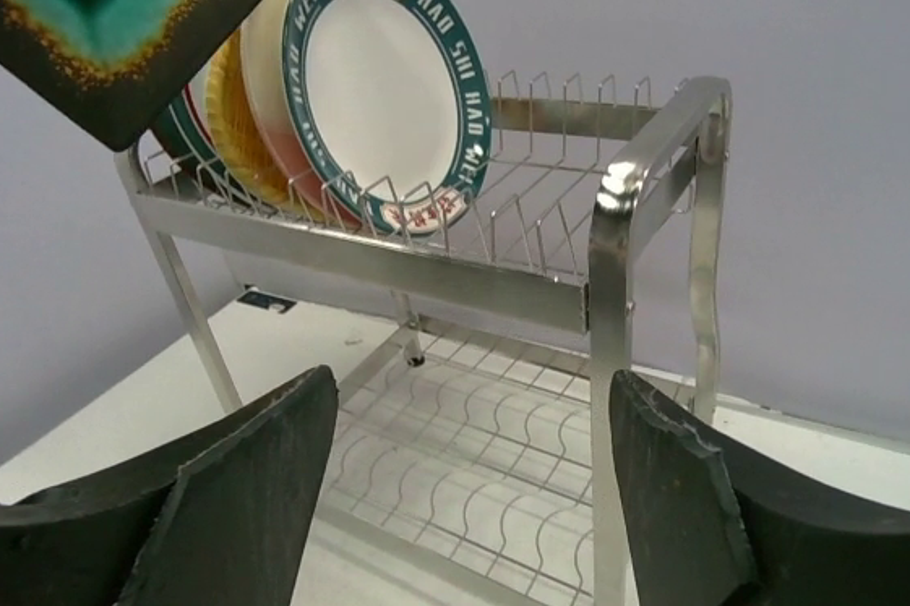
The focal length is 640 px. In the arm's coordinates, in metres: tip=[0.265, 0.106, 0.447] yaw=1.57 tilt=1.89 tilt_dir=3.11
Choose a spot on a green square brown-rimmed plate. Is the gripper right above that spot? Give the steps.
Green square brown-rimmed plate: at (104, 8)
Spot straight below the gripper: below the image
Error right in the image ~ -0.157 m
Error up in the image ~ 0.183 m
Image right, in the arm's axes = (cos(yaw), sin(yaw)) = (cos(1.57), sin(1.57)) = (0.001, 1.000)
Image up, in the arm's axes = (-sin(yaw), cos(yaw)) = (-1.000, 0.001)
Move = error right * image right + error up * image up = -0.157 * (0.001, 1.000) + 0.183 * (-1.000, 0.001) = (-0.183, -0.157) m
New position = tip + move = (0.265, 0.106) + (-0.183, -0.157) = (0.082, -0.051) m
Length of the move = sqrt((-0.183)**2 + (-0.157)**2) = 0.241 m
Lined up (within 0.02 m)? 0.241 >= 0.02, so no
